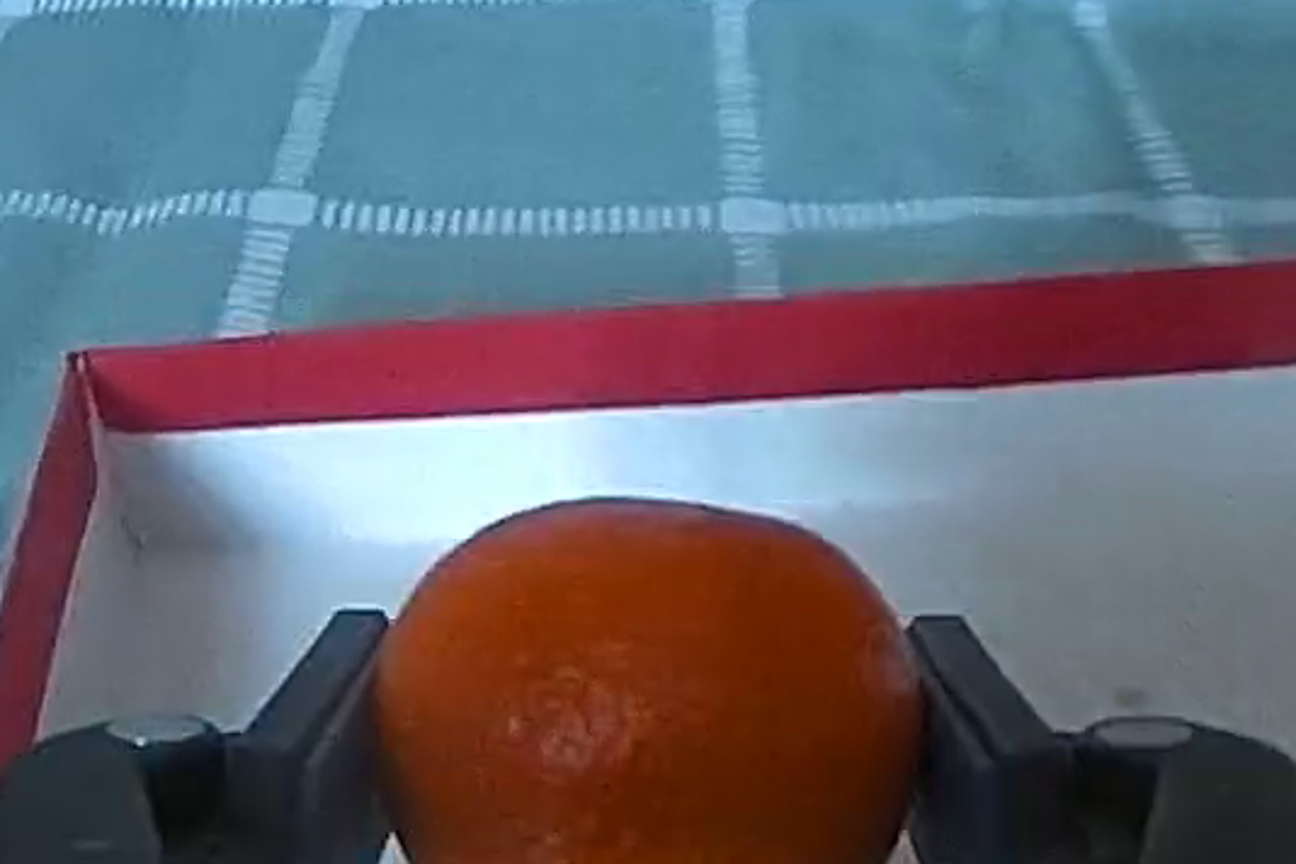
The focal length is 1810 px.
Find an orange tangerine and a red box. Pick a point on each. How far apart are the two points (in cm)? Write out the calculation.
Orange tangerine: pixel (649, 729), depth ≈ 11.7 cm
Red box: pixel (952, 340), depth ≈ 26.1 cm
Offset in the image plane ≈ 4.6 cm
Depth offset = 26.1 - 11.7 = 14.4 cm
Distance = sqrt(offset in the image plane^2 + depth offset^2) = sqrt(4.6^2 + 14.4^2) = 15.1 cm
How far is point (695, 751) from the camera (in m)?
0.116
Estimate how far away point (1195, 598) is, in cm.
24.6
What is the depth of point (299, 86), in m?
0.394
